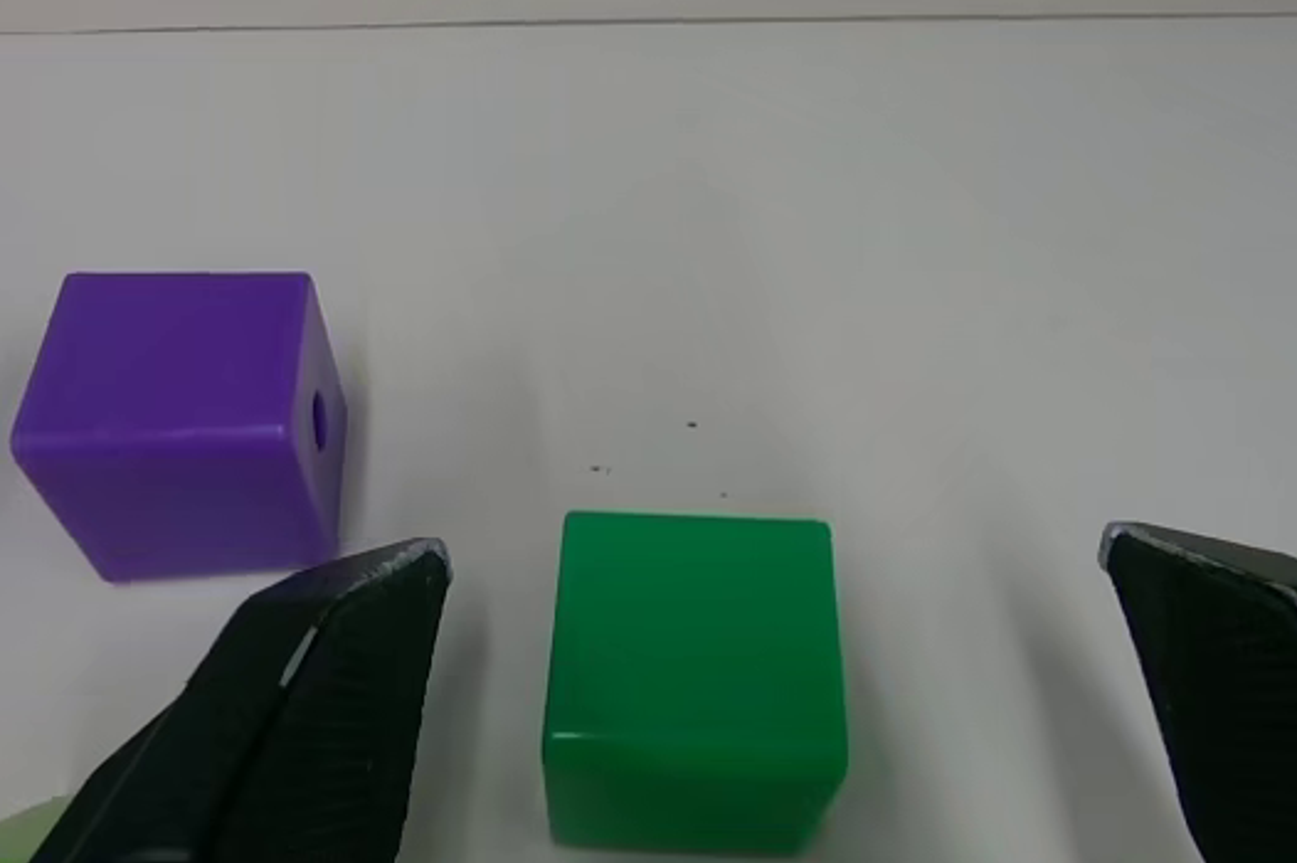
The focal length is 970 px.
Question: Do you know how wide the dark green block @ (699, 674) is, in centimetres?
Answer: ~3.0 centimetres

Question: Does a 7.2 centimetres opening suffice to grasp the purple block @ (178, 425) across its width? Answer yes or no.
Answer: Yes

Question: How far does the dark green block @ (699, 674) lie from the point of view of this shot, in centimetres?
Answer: ~9.9 centimetres

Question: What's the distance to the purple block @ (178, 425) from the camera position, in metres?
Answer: ~0.113 metres

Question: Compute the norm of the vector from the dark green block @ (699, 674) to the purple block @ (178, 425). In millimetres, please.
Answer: ~68 millimetres

